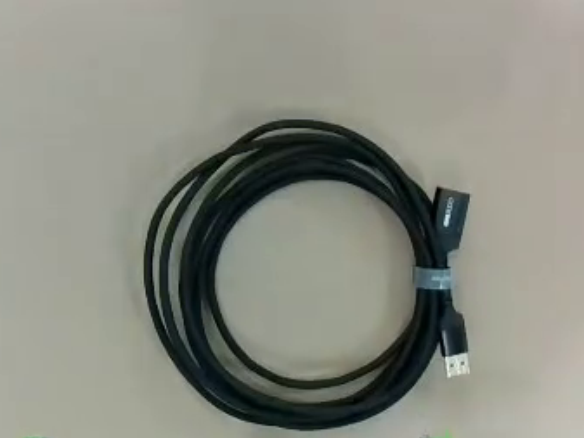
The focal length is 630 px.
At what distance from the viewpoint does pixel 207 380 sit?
0.300m

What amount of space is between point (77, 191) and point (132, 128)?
4.2cm

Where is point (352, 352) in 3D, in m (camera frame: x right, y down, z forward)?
(0.033, 0.070, 0.327)

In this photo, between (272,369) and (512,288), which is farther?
(512,288)

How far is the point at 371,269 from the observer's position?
332 mm

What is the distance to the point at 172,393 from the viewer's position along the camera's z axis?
1.004 ft

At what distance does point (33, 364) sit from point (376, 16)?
0.263m

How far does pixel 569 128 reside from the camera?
1.198 ft

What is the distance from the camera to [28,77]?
299mm

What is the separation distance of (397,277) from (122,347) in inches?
5.89

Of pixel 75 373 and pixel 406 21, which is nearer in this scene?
pixel 75 373

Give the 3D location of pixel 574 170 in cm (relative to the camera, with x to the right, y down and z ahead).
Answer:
(17.6, -3.4, 36.5)

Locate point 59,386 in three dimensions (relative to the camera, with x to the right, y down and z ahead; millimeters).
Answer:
(-117, 84, 294)

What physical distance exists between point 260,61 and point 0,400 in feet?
0.731

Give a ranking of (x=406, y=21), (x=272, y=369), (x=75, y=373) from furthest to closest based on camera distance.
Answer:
(x=406, y=21), (x=272, y=369), (x=75, y=373)

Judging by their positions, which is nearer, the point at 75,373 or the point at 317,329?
the point at 75,373

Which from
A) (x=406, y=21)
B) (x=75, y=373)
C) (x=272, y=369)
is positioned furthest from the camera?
(x=406, y=21)

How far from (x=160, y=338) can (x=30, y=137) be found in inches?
4.80

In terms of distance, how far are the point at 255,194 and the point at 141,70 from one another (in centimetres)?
8.7

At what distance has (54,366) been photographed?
29.4 centimetres

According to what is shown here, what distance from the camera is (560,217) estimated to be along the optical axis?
360mm

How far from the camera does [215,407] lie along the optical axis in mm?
299

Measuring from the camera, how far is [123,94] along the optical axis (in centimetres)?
30.9
